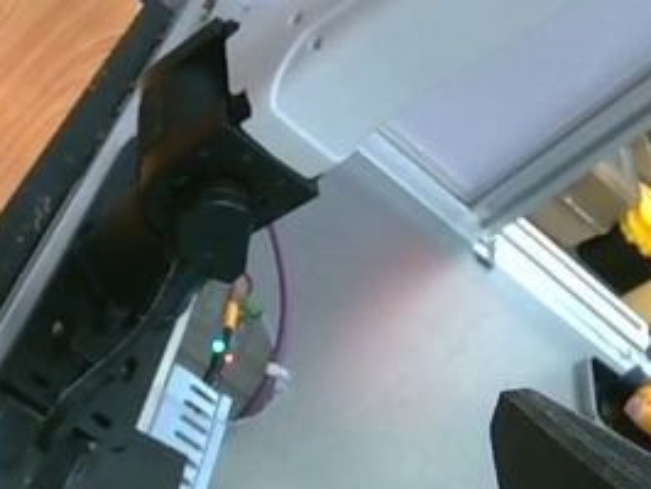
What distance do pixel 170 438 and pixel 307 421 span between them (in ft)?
0.325

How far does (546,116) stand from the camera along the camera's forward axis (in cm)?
76.0

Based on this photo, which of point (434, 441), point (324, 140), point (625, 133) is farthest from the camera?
point (625, 133)

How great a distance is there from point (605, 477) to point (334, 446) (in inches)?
17.60

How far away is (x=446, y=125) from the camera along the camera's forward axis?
776 millimetres

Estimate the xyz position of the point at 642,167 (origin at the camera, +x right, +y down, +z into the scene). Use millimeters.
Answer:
(768, -186, 2438)

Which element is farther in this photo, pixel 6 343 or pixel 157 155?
pixel 6 343

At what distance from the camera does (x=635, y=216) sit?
7.405 ft

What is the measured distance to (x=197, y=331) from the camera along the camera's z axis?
0.523 metres

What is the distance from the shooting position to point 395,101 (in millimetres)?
384

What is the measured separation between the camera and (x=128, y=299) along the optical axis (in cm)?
46.8

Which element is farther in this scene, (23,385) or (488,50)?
(23,385)

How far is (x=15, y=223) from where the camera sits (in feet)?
1.582

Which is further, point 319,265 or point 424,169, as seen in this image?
point 424,169

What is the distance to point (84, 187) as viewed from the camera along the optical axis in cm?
52.4

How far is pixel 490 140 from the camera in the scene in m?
0.780

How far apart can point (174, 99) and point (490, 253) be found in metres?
0.431

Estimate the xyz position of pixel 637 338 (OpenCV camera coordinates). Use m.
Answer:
(0.275, 0.084, 0.880)

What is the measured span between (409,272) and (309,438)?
0.196m

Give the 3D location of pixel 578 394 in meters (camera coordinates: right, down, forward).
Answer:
(0.194, 0.117, 0.759)

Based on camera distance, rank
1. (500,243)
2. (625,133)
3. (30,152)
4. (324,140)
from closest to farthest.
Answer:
(324,140), (30,152), (625,133), (500,243)

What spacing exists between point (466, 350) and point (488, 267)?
10.7cm

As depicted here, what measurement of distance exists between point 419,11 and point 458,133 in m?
0.434
